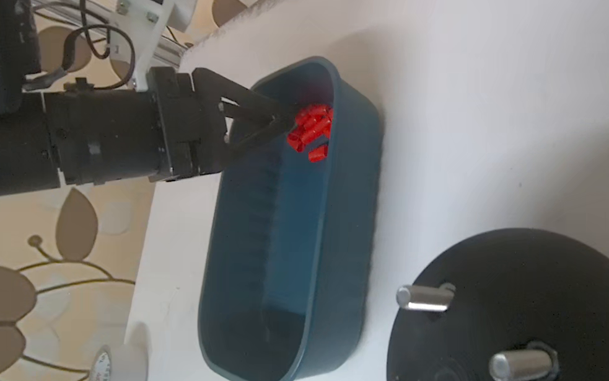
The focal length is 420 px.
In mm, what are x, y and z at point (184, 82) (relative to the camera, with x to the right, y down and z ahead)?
(-81, -72, 319)

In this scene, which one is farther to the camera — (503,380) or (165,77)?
(165,77)

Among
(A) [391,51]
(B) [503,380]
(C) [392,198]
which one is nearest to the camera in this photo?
(B) [503,380]

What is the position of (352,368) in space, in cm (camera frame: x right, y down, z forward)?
(4.1, 13.3, 32.8)

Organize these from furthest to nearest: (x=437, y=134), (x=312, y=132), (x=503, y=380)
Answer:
(x=312, y=132), (x=437, y=134), (x=503, y=380)

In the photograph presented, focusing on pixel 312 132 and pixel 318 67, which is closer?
pixel 318 67

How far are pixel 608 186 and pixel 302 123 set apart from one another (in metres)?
0.286

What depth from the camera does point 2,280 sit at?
71.3 cm

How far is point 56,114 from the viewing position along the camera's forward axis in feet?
0.975

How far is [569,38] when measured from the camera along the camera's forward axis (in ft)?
0.788

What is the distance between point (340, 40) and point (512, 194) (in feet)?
0.839

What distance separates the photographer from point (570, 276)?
13.5cm

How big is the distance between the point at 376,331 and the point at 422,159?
0.129 meters

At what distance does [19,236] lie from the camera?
728mm

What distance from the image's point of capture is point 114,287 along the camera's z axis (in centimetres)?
79.7

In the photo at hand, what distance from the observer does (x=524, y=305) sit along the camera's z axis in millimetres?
135

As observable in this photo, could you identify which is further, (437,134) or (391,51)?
(391,51)

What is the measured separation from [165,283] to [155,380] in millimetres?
123

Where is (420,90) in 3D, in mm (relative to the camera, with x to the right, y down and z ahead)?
(98, -77, 332)

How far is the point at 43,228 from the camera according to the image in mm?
747

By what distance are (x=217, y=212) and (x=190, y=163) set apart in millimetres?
107

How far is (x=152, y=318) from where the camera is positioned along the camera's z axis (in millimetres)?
661

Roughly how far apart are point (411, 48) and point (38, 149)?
27.8cm
